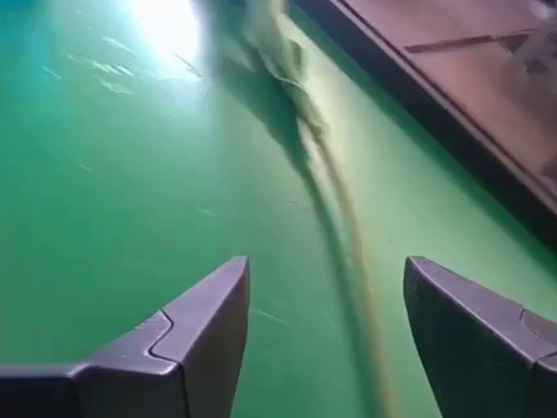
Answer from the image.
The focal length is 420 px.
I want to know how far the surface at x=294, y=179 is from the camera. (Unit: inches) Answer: 6.7 inches
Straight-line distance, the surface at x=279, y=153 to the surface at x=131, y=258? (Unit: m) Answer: 0.077 meters
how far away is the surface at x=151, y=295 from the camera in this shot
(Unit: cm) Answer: 12.1 centimeters
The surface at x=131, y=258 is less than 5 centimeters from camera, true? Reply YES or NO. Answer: NO
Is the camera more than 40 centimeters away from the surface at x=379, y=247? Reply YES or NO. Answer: NO
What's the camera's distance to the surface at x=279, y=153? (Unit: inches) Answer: 6.9 inches
